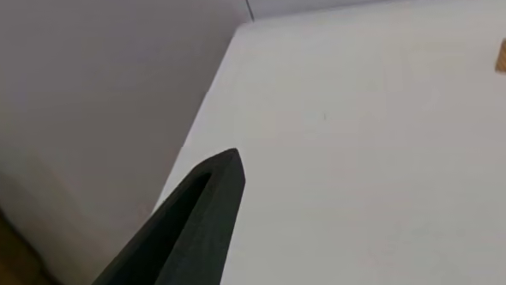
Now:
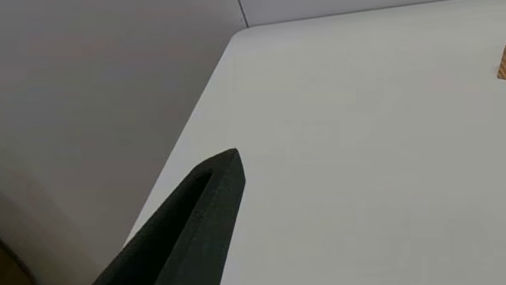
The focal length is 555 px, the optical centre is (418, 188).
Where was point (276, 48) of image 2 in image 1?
[281, 40]
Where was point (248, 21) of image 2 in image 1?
[253, 13]
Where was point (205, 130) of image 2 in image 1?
[212, 123]
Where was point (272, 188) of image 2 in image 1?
[280, 178]
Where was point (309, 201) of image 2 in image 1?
[315, 191]
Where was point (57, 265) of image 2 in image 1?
[66, 249]
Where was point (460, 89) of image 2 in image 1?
[458, 83]
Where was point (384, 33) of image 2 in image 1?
[386, 26]
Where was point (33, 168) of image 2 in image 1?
[43, 155]
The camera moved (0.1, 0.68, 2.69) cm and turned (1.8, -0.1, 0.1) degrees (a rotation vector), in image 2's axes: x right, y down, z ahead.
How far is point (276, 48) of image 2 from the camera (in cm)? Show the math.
Same point in image 1: (281, 40)
Lens distortion: small
Corrected for the turn = (281, 40) rotated by (-1.8, 0.1, -0.1) degrees = (283, 59)
Disparity in y = 59 − 48 = 11 px
Pixels from centre = 59 − 188 = -129 px
Depth = (focal length × move down − pixels from centre × move ahead) / disparity = (555 × 0.68 − (-129) × 2.69) / 11 = (377.4 − (-347.01)) / 11 = 724.41 / 11 = 65.9 cm
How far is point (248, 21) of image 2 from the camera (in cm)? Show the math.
Same point in image 1: (253, 13)
Lens distortion: small
Corrected for the turn = (253, 13) rotated by (-1.8, 0.1, -0.1) degrees = (255, 32)
Disparity in y = 32 − 21 = 11 px
Pixels from centre = 32 − 188 = -156 px
Depth = (focal length × move down − pixels from centre × move ahead) / disparity = (555 × 0.68 − (-156) × 2.69) / 11 = (377.4 − (-419.64)) / 11 = 797.04 / 11 = 72.5 cm
